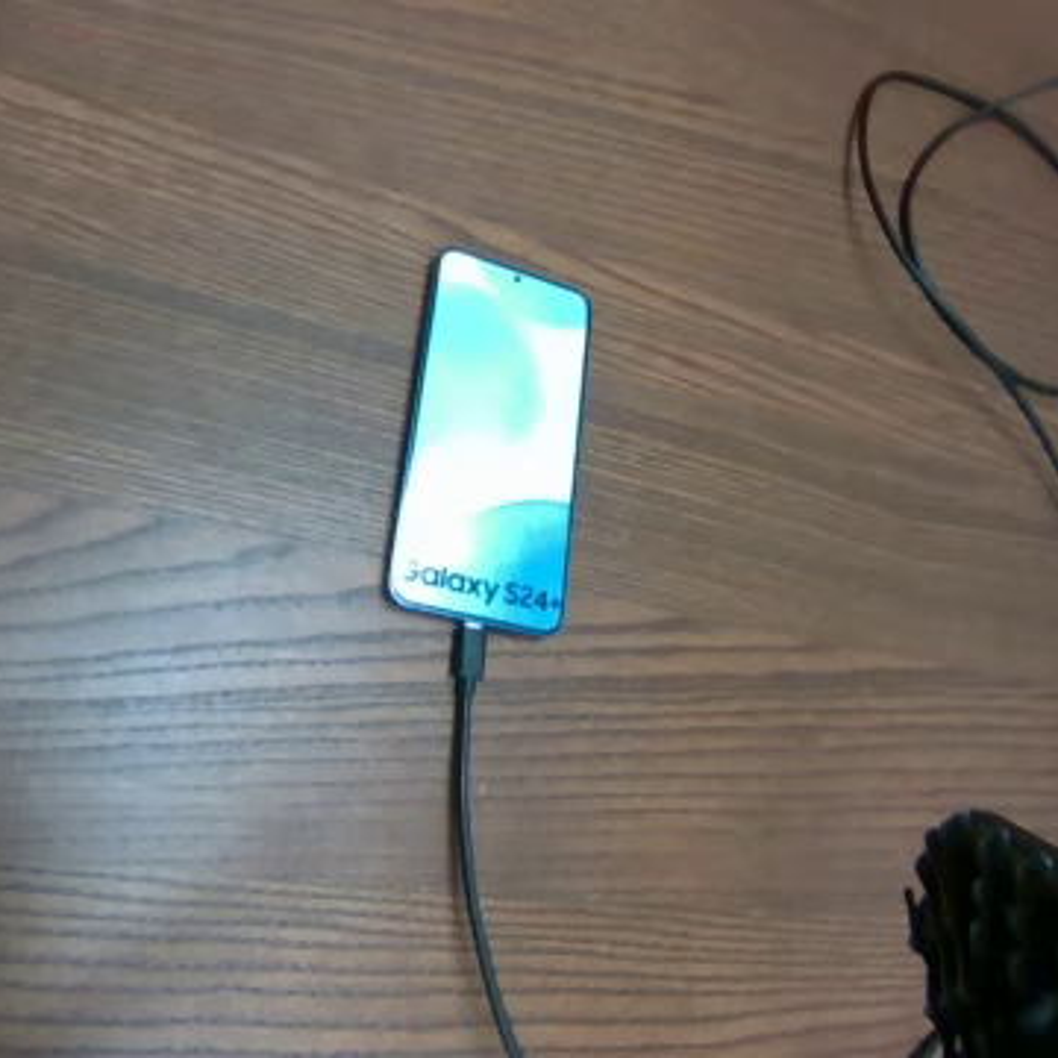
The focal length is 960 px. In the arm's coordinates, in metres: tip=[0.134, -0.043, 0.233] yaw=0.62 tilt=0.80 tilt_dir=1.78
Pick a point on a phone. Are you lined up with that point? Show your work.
Phone: pixel (495, 442)
Where the gripper would land, going straight down: (117, 806)
Gap right in the picture ~ 0.136 m
Gap up in the picture ~ 0.145 m
Picture right, in the arm's axes = (cos(yaw), sin(yaw)) = (cos(0.62), sin(0.62)) = (0.814, 0.581)
Picture up, in the arm's axes = (-sin(yaw), cos(yaw)) = (-0.581, 0.814)
Move = gap right * picture right + gap up * picture up = 0.136 * (0.814, 0.581) + 0.145 * (-0.581, 0.814) = (0.026, 0.197) m
Target = tip + move = (0.134, -0.043) + (0.026, 0.197) = (0.160, 0.154) m
Length of the move = sqrt(0.026**2 + 0.197**2) = 0.199 m
Lined up (within 0.02 m)? 0.199 >= 0.02, so no
